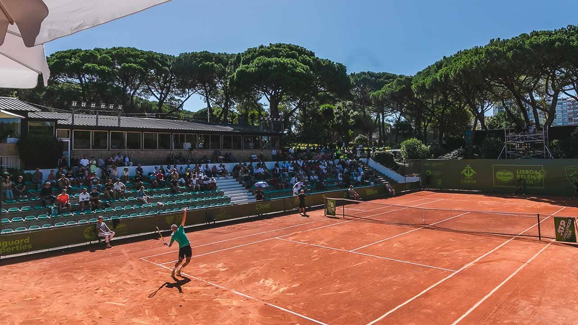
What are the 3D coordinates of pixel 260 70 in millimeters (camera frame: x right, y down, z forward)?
(-2989, -9996, 43858)

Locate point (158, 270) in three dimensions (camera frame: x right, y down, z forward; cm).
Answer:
(-431, 362, 1315)

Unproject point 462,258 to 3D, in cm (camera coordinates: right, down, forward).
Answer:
(615, 339, 1353)

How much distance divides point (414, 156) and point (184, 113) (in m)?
34.5

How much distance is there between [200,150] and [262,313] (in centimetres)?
2708

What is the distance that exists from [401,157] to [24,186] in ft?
128

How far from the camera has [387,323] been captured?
855 centimetres

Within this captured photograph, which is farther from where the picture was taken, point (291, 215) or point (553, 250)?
point (291, 215)

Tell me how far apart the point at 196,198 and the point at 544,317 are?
67.3ft

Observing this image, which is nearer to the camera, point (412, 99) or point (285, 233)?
point (285, 233)

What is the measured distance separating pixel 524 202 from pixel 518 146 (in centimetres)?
1217

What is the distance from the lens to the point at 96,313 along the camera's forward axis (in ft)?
31.3

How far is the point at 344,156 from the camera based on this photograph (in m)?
42.8

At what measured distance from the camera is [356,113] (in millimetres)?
59410

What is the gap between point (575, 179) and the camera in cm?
2982

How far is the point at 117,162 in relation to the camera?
27.6 metres

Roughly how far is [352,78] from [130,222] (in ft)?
217

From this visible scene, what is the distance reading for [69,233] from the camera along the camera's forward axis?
1696 cm

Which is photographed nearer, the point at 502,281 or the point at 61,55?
the point at 502,281

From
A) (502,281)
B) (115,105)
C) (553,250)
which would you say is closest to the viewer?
(502,281)

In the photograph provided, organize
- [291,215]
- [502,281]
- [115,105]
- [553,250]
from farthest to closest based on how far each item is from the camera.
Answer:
[115,105]
[291,215]
[553,250]
[502,281]

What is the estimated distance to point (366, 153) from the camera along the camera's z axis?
157 ft

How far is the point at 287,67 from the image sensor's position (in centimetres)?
4368
